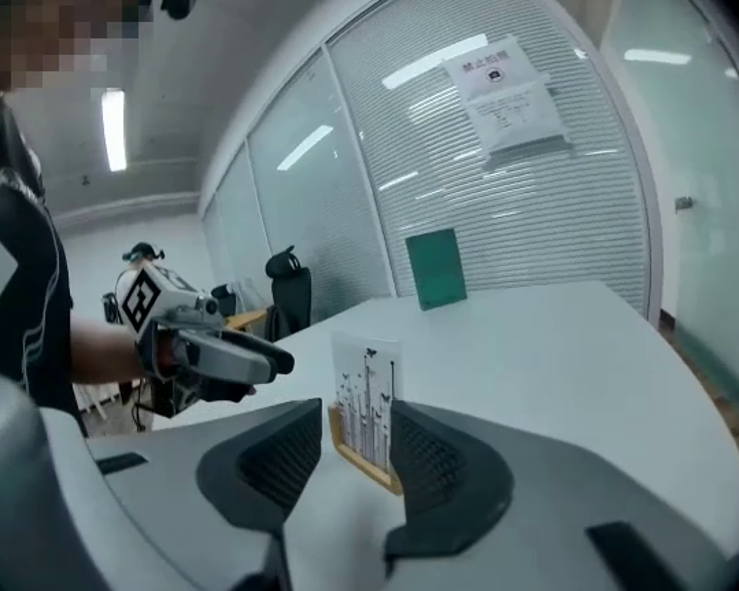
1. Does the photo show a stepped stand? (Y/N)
N
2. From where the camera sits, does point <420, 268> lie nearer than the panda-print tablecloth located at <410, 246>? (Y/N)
not visible
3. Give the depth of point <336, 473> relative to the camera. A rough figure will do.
181 mm
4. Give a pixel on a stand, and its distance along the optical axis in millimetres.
<368, 402>, 181 mm
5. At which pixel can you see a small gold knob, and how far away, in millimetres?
not visible
